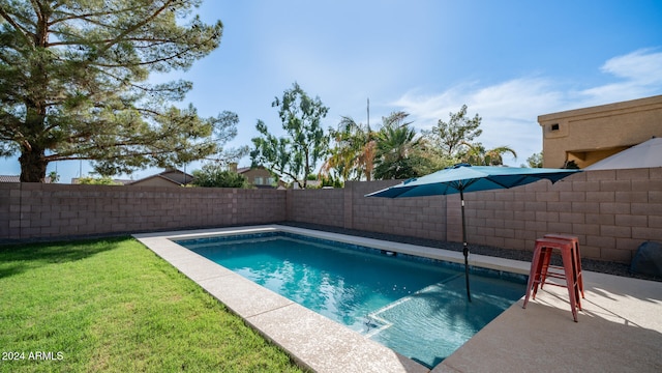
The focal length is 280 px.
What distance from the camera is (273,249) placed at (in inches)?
366

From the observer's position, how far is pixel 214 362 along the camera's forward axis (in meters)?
2.42

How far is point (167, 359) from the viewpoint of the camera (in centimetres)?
245

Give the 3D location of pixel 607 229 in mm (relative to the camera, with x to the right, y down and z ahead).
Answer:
(5642, 875, 5730)

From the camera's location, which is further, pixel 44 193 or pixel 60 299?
pixel 44 193

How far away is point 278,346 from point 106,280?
152 inches

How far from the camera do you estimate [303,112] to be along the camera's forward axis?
62.6ft

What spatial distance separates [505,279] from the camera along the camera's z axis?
17.6 ft

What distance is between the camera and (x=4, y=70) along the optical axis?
657cm

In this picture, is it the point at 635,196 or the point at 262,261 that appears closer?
the point at 635,196

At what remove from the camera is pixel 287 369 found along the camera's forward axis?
91.5 inches

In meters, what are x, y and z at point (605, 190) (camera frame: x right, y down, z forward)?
(5.68, 0.07, 5.82)

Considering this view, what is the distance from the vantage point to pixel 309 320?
128 inches

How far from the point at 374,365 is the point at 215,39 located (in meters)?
10.7

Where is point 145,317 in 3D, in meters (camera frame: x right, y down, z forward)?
(-2.16, 1.52, 3.27)

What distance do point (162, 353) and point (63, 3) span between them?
10.7 meters

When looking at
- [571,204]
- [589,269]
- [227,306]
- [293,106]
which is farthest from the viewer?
[293,106]

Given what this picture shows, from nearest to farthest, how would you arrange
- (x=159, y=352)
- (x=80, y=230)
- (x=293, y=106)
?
(x=159, y=352) < (x=80, y=230) < (x=293, y=106)

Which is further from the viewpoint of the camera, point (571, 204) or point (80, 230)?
point (80, 230)

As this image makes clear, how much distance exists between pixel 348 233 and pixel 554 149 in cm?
728

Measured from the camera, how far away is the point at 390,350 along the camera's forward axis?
8.59 ft

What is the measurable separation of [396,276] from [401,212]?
369 cm

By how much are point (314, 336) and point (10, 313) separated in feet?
12.1
